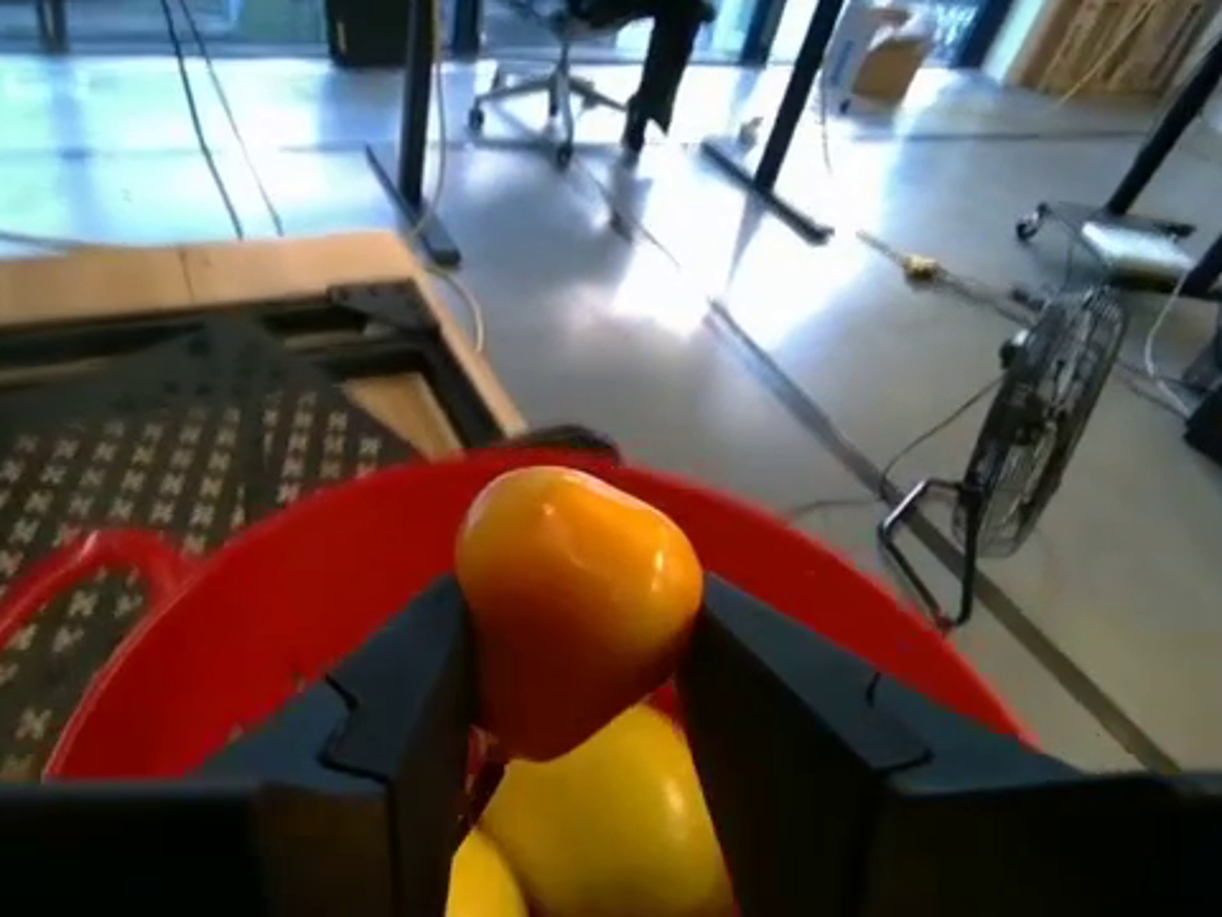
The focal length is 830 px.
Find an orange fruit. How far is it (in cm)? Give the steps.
Pixel: (576, 561)
Edge pixels: (562, 467), (602, 724)
Span in the image = sqrt((602 - 562)^2 + (724 - 467)^2) = 260 px
Physical span: about 3.0 cm
Depth = focal length * physical span / span in the image = 830 * 3.0 / 260 = 9.6 cm
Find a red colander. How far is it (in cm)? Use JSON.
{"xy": [266, 610], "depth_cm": 14.8}
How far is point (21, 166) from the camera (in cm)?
235.1
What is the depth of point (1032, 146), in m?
3.936
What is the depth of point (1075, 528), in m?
1.851
